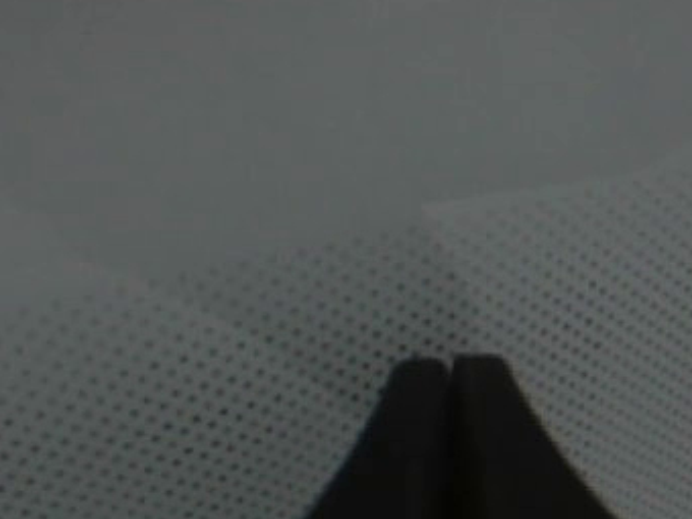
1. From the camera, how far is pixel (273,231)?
Roughly 0.114 m
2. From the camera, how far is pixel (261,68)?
Roughly 0.104 m
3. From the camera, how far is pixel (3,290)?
Roughly 0.110 m
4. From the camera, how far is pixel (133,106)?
Roughly 0.103 m
